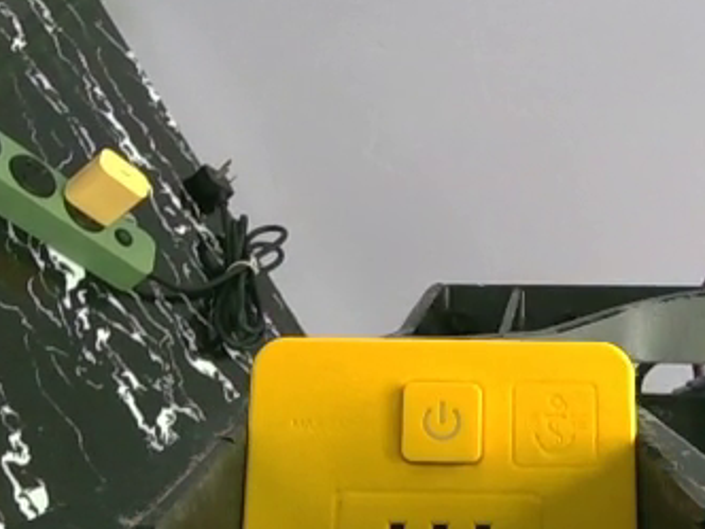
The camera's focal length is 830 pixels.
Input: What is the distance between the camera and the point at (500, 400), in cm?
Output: About 12.2cm.
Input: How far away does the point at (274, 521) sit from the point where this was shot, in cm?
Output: About 11.9cm.
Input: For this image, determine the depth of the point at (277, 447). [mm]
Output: About 123mm.
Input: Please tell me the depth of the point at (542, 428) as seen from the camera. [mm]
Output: About 120mm.
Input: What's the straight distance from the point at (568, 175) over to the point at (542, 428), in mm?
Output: About 718mm.
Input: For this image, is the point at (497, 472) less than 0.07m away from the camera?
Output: No.
